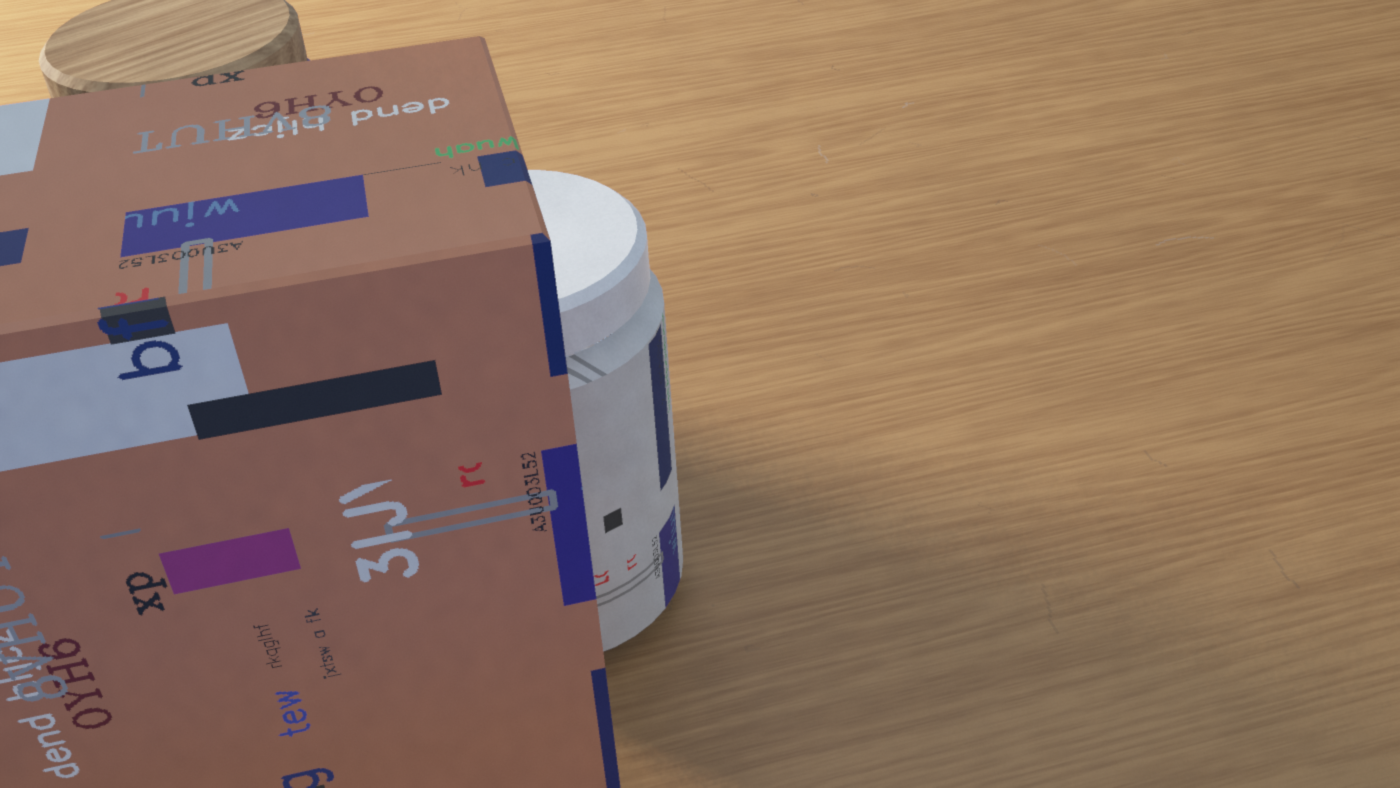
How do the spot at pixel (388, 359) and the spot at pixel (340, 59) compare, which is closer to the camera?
The spot at pixel (388, 359).
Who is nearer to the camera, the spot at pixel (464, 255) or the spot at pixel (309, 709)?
The spot at pixel (464, 255).
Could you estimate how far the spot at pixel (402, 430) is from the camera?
0.177 meters.
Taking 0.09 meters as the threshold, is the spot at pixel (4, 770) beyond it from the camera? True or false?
True.
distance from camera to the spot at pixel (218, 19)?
0.382 meters.
